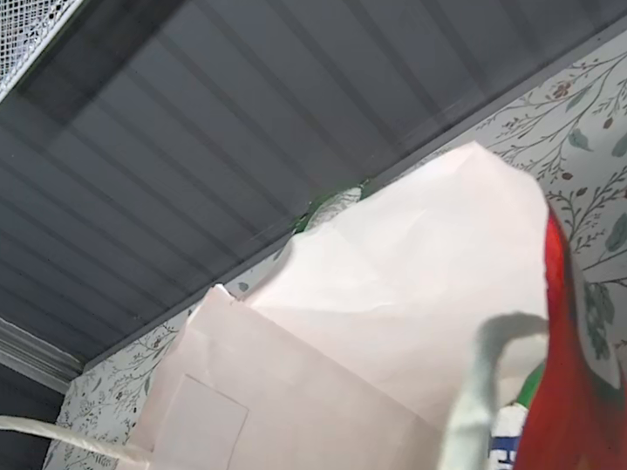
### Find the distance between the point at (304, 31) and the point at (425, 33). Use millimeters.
around 120 mm

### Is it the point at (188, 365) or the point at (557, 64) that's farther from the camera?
the point at (557, 64)

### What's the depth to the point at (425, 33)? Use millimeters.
around 606 mm

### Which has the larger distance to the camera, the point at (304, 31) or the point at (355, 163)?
the point at (355, 163)

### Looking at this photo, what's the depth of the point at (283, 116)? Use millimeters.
around 672 mm

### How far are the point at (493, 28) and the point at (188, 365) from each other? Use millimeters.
around 485 mm

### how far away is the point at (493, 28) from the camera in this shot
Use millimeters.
around 601 mm

